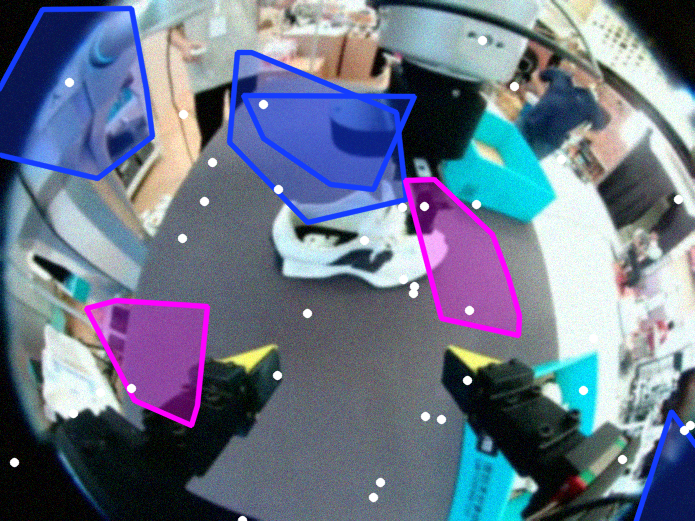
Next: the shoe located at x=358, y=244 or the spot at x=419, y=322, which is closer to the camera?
the shoe located at x=358, y=244
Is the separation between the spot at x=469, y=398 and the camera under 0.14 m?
yes
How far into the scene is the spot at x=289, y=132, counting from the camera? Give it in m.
0.505 m
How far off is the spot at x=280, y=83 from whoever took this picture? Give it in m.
0.643 m
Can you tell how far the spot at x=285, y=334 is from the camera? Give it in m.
0.323 m
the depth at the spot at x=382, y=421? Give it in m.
0.294 m
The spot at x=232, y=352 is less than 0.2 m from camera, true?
no
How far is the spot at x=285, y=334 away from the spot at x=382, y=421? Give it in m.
0.203 m
